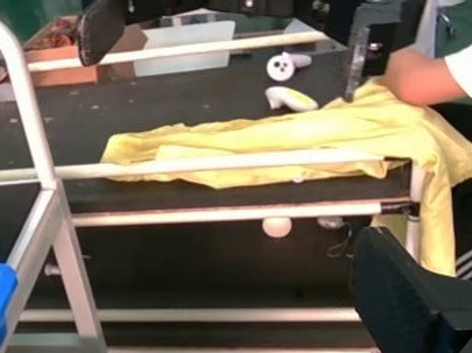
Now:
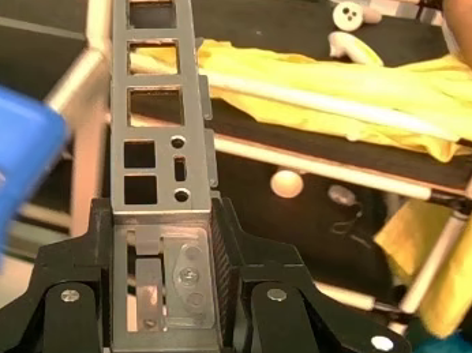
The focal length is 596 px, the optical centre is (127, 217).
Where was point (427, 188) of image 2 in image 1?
[376, 203]
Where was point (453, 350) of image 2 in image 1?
out of view
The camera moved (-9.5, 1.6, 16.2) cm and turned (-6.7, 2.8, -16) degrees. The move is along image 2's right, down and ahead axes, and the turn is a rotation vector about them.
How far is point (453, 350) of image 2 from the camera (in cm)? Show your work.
Match in image 1: out of view, so can't triangulate
Depth: about 170.1 cm
